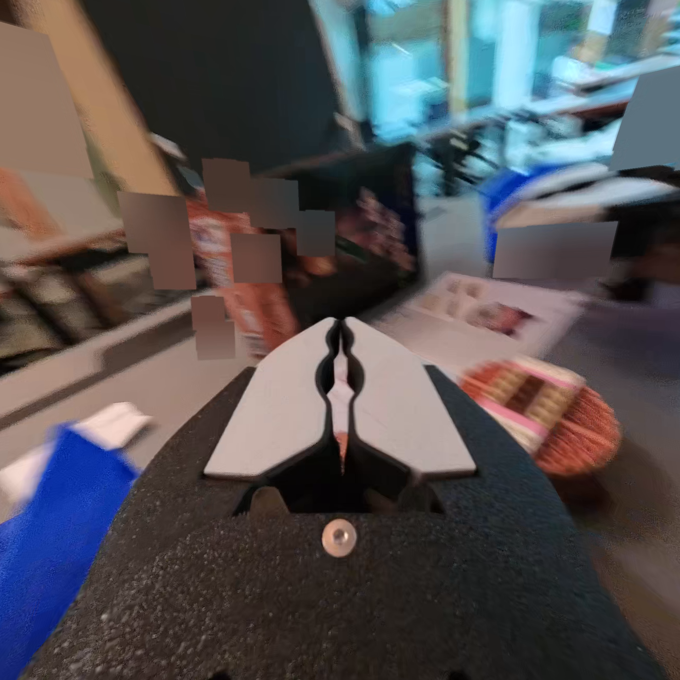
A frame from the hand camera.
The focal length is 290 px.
Is point (x=49, y=298) farther from the camera than the blue bin at (x=55, y=515)?
a. No
b. Yes
b
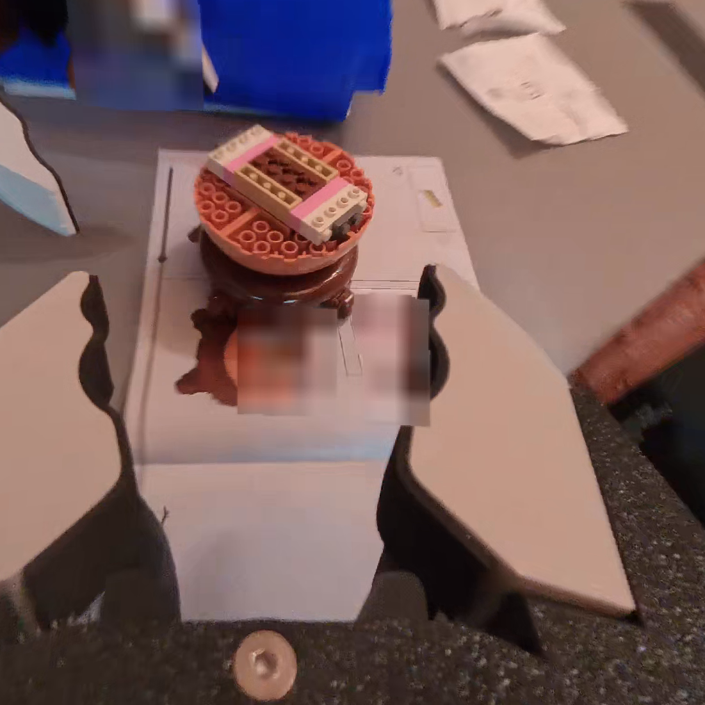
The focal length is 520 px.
Is point (x=310, y=202) farther from the camera than point (x=50, y=255)?
a. Yes
b. No
b
